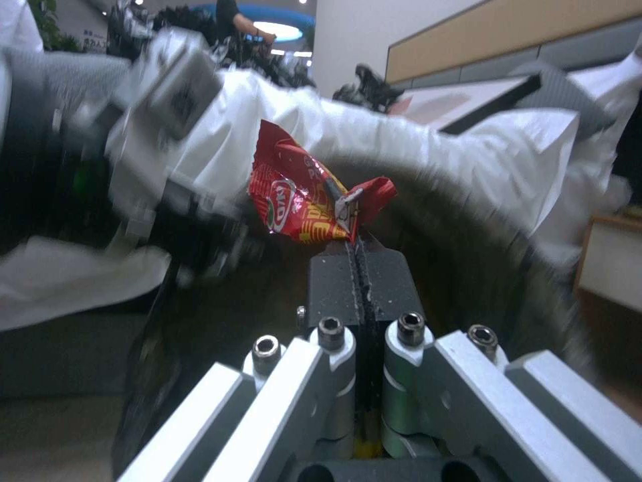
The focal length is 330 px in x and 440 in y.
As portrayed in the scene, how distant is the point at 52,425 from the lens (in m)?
0.650

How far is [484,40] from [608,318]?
1.060m

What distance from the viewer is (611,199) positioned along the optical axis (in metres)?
0.857

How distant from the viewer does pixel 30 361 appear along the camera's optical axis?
68.6 centimetres

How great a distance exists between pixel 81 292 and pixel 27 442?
31.6cm

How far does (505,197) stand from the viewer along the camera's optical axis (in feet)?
2.244

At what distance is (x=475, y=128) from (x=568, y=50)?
2.428ft

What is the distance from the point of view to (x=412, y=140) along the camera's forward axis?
2.105 feet

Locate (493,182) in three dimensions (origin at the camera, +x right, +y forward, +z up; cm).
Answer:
(36.3, 67.9, 9.0)

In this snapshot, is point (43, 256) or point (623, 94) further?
point (623, 94)

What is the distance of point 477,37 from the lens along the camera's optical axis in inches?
60.77

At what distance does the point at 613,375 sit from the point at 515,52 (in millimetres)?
982

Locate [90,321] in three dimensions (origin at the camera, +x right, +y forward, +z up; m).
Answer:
(-0.490, 0.685, -0.131)

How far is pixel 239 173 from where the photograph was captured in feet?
1.660

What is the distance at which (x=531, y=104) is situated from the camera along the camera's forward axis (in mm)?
842

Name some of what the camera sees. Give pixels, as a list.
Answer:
- red snack wrapper (301, 203)

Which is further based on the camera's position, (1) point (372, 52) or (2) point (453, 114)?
(1) point (372, 52)
